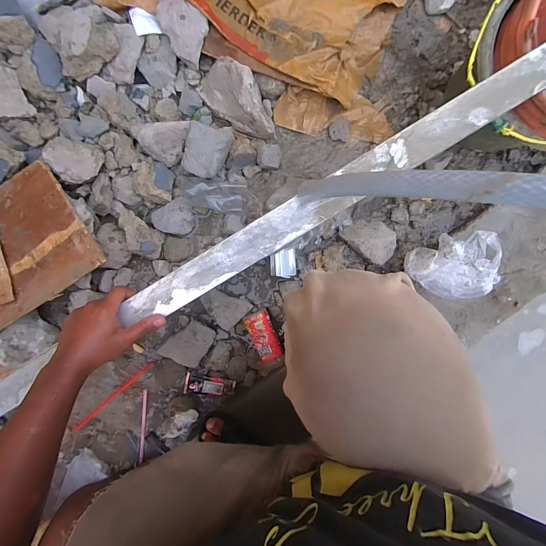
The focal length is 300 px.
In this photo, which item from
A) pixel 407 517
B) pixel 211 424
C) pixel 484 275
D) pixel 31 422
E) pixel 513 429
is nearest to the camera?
pixel 407 517

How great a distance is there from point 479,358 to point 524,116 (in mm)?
513

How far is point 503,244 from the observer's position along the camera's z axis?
1.980 ft

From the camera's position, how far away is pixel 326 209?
0.417 metres

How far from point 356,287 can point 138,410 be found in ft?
2.224

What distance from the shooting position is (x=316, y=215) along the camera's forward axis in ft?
1.373

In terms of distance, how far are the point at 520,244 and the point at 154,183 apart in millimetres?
758

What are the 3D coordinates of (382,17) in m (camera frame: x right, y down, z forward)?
(0.223, -0.522, 0.618)

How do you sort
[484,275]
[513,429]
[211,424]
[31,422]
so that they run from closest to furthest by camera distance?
1. [31,422]
2. [484,275]
3. [211,424]
4. [513,429]

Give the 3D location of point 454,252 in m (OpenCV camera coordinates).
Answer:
(0.343, -0.039, 0.574)

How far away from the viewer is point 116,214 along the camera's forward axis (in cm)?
66.6

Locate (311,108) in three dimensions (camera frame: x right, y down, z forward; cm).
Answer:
(8.5, -36.1, 66.6)

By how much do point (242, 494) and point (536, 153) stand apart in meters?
0.827

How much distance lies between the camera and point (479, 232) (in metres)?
0.599

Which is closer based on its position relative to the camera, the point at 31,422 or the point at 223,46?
the point at 31,422

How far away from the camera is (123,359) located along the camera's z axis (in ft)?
2.272

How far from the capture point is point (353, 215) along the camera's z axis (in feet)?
2.190

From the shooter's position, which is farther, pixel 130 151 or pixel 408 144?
pixel 130 151

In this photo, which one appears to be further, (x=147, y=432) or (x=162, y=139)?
(x=147, y=432)

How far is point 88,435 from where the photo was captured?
2.397 feet

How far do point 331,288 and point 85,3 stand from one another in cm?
81.5

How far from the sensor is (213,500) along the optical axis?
33.7 centimetres

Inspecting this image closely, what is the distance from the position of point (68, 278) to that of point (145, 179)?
0.249 m
